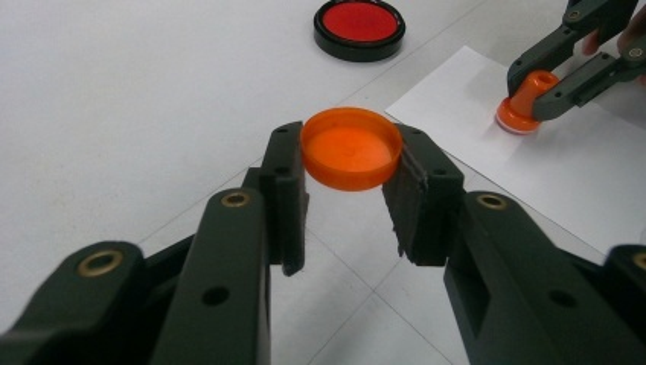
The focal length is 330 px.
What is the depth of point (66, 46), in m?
0.24
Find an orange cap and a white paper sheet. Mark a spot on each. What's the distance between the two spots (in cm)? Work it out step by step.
Orange cap: at (517, 122), depth ≈ 19.8 cm
White paper sheet: at (570, 168), depth ≈ 19.2 cm
Offset across the image ≈ 3.9 cm
Depth offset = 19.8 - 19.2 = 0.6 cm
Straight-line distance = sqrt(offset across the image^2 + depth offset^2) = sqrt(3.9^2 + 0.6^2) = 3.9 cm
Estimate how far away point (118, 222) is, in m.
0.16
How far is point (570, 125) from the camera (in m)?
0.21
